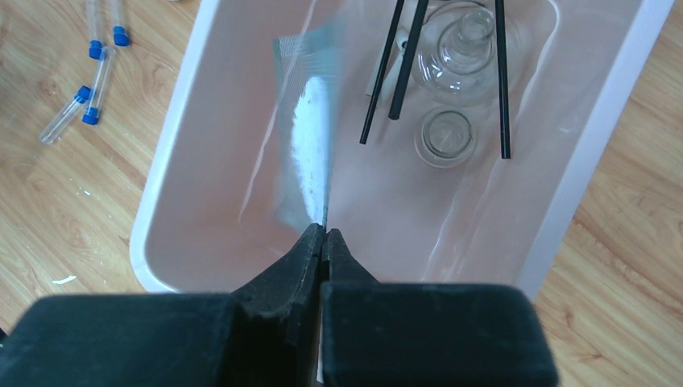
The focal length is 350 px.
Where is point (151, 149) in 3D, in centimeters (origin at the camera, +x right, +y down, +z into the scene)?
(-19.6, -4.4, 36.2)

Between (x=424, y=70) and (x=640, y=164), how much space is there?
0.191m

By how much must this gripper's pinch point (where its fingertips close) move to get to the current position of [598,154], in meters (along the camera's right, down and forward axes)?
(0.123, -0.035, 0.004)

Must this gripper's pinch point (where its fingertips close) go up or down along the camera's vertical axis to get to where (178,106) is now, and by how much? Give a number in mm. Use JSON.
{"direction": "up", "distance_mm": 66}

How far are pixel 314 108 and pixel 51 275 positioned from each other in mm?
428

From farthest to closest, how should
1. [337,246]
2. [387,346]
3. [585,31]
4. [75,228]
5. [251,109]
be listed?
1. [75,228]
2. [251,109]
3. [585,31]
4. [337,246]
5. [387,346]

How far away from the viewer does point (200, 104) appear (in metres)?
0.204

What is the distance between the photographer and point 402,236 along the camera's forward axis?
0.310 meters

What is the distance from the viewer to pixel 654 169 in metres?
0.274

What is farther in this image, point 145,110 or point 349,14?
point 145,110

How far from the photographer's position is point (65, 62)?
1.240 feet

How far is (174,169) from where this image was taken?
8.07 inches

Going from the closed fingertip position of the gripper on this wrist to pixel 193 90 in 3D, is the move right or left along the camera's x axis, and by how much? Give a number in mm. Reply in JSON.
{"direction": "left", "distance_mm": 76}

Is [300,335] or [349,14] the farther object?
[349,14]

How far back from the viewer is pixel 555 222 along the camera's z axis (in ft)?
0.518

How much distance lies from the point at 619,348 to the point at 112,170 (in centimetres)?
51.3

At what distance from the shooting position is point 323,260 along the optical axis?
0.355 ft

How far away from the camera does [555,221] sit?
0.158 m

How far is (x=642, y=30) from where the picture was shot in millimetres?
147

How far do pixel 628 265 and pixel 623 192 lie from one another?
6.1 centimetres

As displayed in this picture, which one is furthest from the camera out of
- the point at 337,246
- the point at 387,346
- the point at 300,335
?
the point at 337,246

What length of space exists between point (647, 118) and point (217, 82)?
1.074ft

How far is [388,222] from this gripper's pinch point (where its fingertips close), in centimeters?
17.2

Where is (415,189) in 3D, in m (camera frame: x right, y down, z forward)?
(0.068, -0.002, 0.307)

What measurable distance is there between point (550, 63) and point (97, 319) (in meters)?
0.291

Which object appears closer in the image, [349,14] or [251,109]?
[251,109]

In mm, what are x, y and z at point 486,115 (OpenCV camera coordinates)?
(120, -61, 278)
